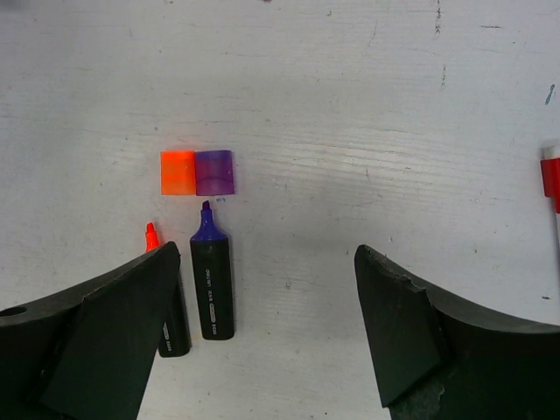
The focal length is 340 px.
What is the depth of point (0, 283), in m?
0.285
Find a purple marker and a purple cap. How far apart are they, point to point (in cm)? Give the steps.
Purple marker: pixel (208, 242), depth ≈ 23.3 cm
Purple cap: pixel (214, 165), depth ≈ 23.1 cm
Difference across the image ≈ 5.2 cm
Depth difference = 23.3 − 23.1 = 0.2 cm
Straight-line distance = √(difference across the image² + depth difference²) = √(5.2² + 0.2²) = 5.2 cm
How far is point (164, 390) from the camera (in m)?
0.267
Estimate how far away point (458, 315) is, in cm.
7.6
